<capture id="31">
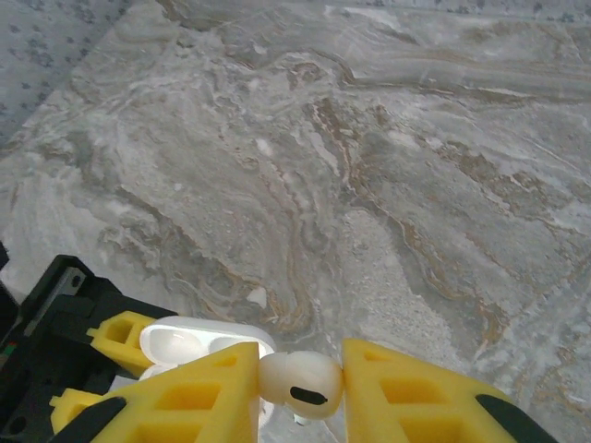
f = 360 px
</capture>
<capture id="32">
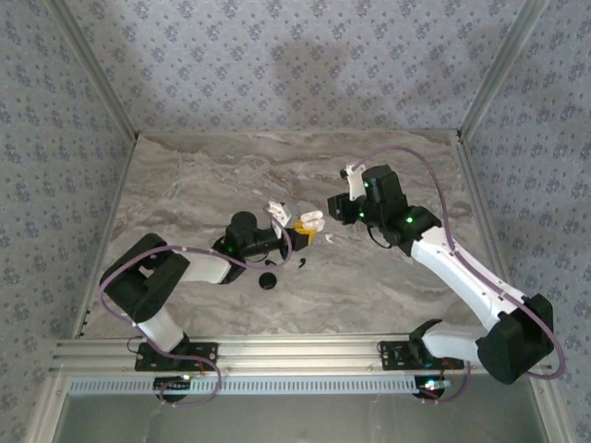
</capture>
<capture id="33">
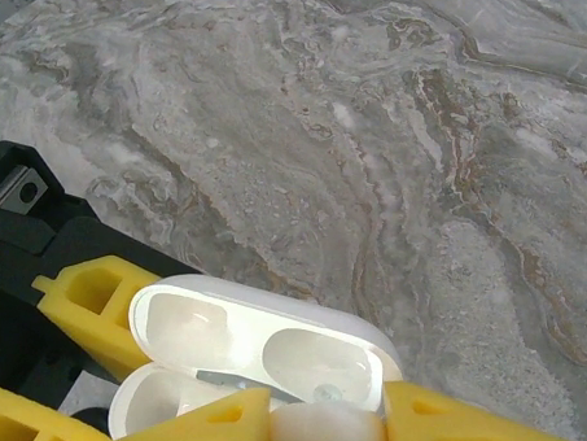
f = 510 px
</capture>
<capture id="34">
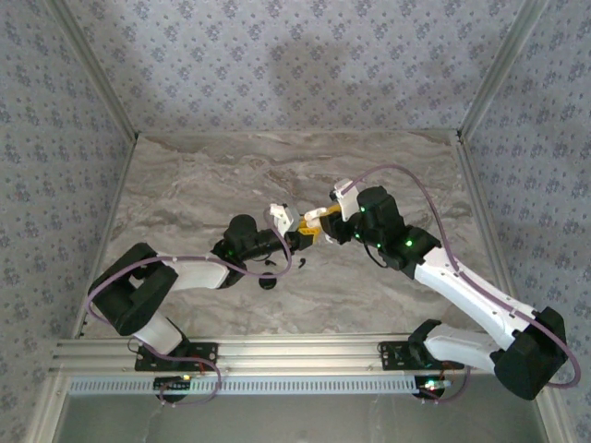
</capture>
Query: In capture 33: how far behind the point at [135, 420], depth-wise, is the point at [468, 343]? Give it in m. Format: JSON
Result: {"result_m": 0.197}
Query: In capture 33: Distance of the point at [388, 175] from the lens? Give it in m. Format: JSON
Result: {"result_m": 0.390}
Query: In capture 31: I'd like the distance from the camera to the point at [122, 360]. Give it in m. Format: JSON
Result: {"result_m": 0.164}
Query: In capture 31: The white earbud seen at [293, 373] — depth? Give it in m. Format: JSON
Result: {"result_m": 0.083}
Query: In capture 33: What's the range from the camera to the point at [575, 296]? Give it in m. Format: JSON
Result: {"result_m": 0.313}
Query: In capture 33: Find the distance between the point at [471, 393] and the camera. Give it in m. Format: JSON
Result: {"result_m": 0.293}
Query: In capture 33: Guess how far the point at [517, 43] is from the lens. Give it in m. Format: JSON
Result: {"result_m": 0.445}
